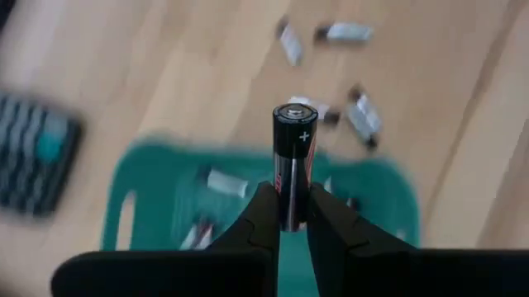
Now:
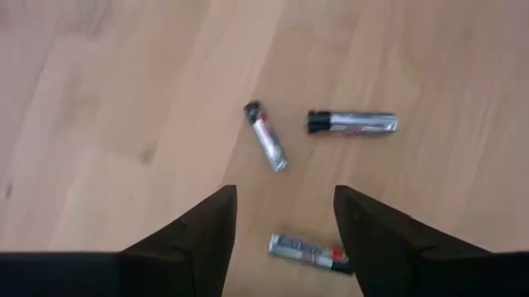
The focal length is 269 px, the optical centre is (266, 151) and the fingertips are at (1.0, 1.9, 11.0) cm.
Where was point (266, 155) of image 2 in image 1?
[286, 57]
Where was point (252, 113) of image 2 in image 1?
[279, 31]
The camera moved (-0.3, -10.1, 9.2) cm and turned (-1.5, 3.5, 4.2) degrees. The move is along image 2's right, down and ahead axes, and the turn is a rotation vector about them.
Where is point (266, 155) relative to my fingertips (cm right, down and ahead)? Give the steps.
Match in image 1: (286, 57)
Lens distortion: small
With the camera's turn undone = (286, 57) rotated by (1.5, -3.5, -4.2) degrees = (262, 49)
Shift in y = 49 − 155 = -106 px
Pixels from centre = 49 − 151 = -102 px
Depth = (focal length × move down − pixels from centre × move ahead) ÷ shift = (269 × (-10.1) − (-102) × 9.2) ÷ (-106) = (-2716.9 − (-938.4)) ÷ (-106) = -1778.5 ÷ (-106) = 16.8 cm
Right of the camera = (x − centre x) × depth ÷ focal length = (266 − 266) × 16.8 ÷ 269 = 0.0 cm
Down from the camera = (y − centre y) × depth ÷ focal length = (155 − 151) × 16.8 ÷ 269 = 0.2 cm
From the fingertips = (right, down, depth) − fingertips = (0.0, 0.2, 16.8) − (1.0, 1.9, 11.0) = (-1.0, -1.7, 5.8) cm
Between the fingers? no
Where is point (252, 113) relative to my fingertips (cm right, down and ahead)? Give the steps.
Match in image 1: (279, 31)
Lens distortion: small
With the camera's turn undone = (279, 31) rotated by (1.5, -3.5, -4.2) degrees = (253, 22)
Shift in y = 22 − 113 = -91 px
Pixels from centre = 22 − 151 = -129 px
Depth = (focal length × move down − pixels from centre × move ahead) ÷ shift = (269 × (-10.1) − (-129) × 9.2) ÷ (-91) = (-2716.9 − (-1186.8)) ÷ (-91) = -1530.1 ÷ (-91) = 16.8 cm
Right of the camera = (x − centre x) × depth ÷ focal length = (252 − 266) × 16.8 ÷ 269 = -0.9 cm
Down from the camera = (y − centre y) × depth ÷ focal length = (113 − 151) × 16.8 ÷ 269 = -2.4 cm
From the fingertips = (right, down, depth) − fingertips = (-0.9, -2.4, 16.8) − (1.0, 1.9, 11.0) = (-1.9, -4.3, 5.8) cm
Between the fingers? no
